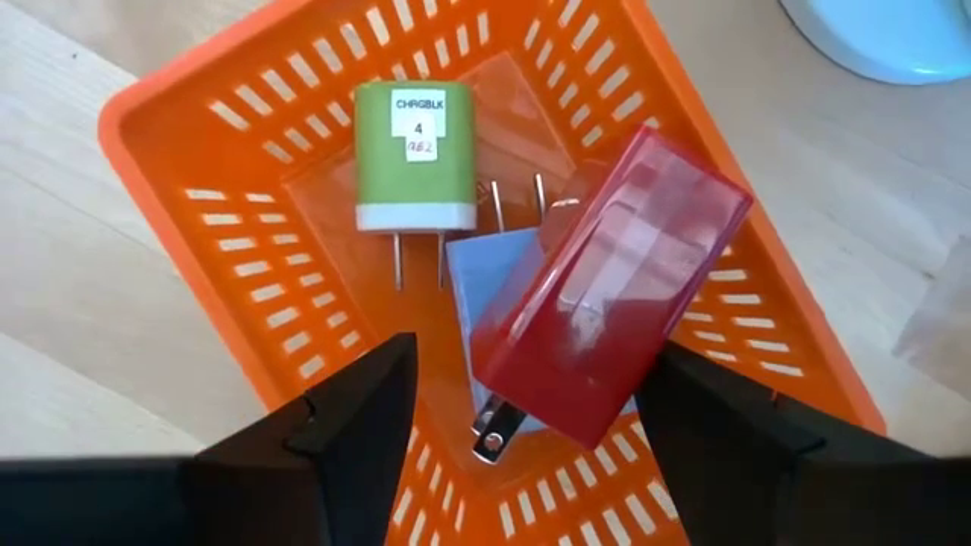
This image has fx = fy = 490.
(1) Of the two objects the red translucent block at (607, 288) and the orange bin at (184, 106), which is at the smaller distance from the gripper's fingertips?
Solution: the red translucent block
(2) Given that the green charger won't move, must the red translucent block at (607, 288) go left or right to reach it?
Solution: left
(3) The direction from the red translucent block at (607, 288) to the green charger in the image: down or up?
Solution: up
